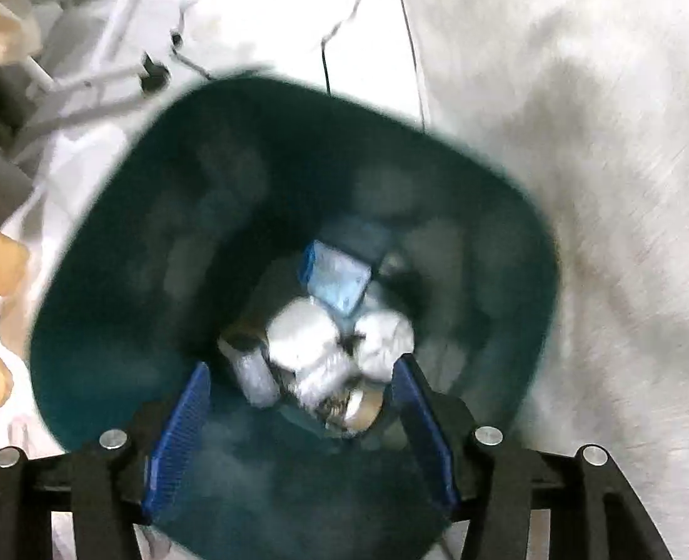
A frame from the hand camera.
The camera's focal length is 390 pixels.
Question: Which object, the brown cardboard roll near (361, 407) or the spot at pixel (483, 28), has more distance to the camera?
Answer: The brown cardboard roll near (361, 407)

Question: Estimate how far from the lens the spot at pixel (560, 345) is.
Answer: 13.7 cm

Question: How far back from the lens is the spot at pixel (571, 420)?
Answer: 12.1 cm

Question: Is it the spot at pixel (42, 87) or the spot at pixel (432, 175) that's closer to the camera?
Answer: The spot at pixel (432, 175)

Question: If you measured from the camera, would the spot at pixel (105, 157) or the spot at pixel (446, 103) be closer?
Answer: The spot at pixel (446, 103)

